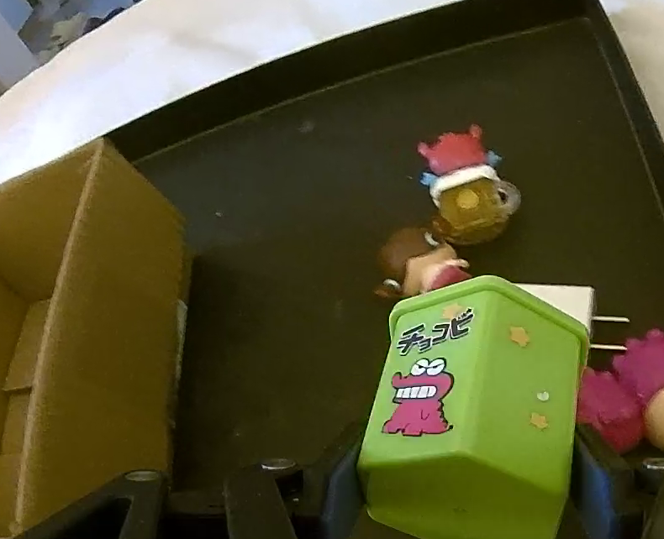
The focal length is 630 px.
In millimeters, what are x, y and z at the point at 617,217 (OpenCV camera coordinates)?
(125, -24, 256)

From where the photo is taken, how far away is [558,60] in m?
0.323

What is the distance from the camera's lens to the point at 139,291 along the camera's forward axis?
0.280m

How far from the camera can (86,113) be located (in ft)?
1.945

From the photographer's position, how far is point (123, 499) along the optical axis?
8.6cm

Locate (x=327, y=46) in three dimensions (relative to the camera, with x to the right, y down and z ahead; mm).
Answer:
(-7, -137, 372)

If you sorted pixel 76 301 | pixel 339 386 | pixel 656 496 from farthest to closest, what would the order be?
pixel 339 386 > pixel 76 301 > pixel 656 496

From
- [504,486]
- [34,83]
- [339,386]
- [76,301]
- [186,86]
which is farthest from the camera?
[34,83]

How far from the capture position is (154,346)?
277 millimetres

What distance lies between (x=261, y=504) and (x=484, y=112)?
0.282 meters

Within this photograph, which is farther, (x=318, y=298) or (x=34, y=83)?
(x=34, y=83)

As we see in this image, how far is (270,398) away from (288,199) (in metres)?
0.119

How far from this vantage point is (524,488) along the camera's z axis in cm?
10.5

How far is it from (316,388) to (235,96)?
21.9 centimetres

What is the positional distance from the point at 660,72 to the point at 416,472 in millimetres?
278

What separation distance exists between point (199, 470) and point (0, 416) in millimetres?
161

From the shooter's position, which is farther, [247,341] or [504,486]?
[247,341]

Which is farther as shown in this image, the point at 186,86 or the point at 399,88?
the point at 186,86

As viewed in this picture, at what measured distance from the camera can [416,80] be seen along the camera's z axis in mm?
362

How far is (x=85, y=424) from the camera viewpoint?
227mm

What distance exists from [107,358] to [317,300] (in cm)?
10.6

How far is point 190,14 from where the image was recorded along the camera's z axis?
2.050 ft

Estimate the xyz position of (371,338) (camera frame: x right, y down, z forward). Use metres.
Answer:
(0.017, 0.031, 0.279)
